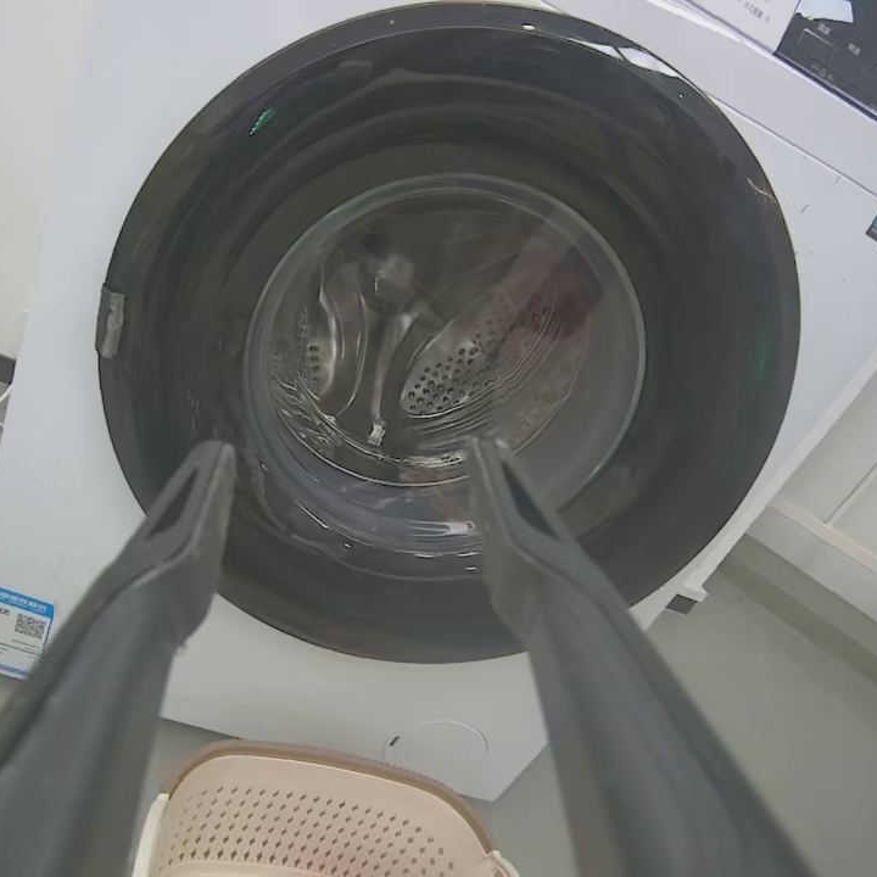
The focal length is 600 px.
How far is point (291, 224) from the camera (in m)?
0.407
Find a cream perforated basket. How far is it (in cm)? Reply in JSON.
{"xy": [271, 808], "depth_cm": 53.9}
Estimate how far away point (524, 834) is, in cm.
70.9
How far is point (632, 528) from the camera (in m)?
0.480
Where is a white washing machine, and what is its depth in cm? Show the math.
Location: (443, 221)
Endpoints: (40, 267), (829, 424)
Apparent size = √((829 - 40)² + (424 - 267)²) = 804 px
Physical size ≈ 62.6 cm
Depth = focal length · physical size / apparent size = 600 · 62.6 / 804 = 46.7 cm
